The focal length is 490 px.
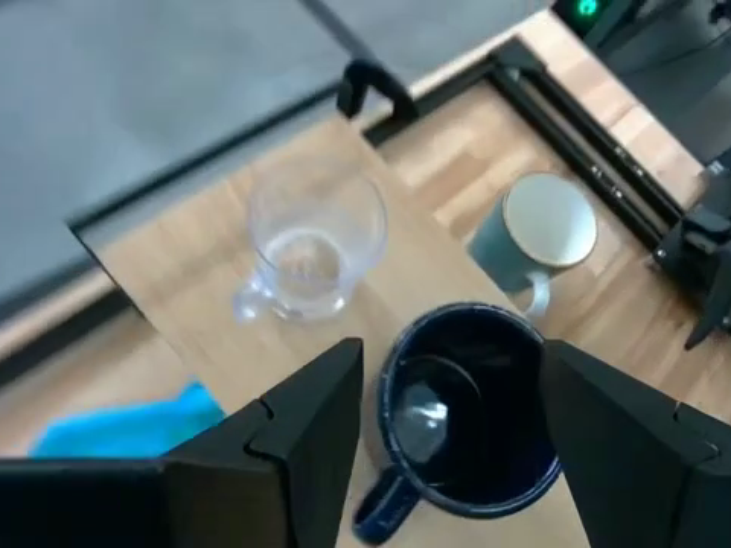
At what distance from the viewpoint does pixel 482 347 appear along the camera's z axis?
0.282m

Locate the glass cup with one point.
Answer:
(311, 242)

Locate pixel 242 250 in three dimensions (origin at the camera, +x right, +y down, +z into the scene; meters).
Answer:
(-0.081, -0.016, 0.339)

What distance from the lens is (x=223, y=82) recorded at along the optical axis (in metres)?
1.627

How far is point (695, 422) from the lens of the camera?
62 mm

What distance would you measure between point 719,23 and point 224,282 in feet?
8.855

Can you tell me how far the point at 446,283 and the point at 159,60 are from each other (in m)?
1.596

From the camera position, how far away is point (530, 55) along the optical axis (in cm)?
64.2

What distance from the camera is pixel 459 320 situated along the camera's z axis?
0.258 m

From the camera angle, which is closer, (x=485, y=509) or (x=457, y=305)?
(x=485, y=509)

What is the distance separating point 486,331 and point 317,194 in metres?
0.161

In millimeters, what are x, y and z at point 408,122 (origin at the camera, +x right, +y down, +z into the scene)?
(51, -174, 566)

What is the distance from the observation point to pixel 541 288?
0.406 meters

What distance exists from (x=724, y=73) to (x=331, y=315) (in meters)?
2.438

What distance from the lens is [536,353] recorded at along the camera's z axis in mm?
252

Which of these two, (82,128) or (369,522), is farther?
(82,128)

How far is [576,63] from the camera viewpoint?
66.9 centimetres

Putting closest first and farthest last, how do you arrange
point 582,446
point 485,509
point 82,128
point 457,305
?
point 582,446, point 485,509, point 457,305, point 82,128
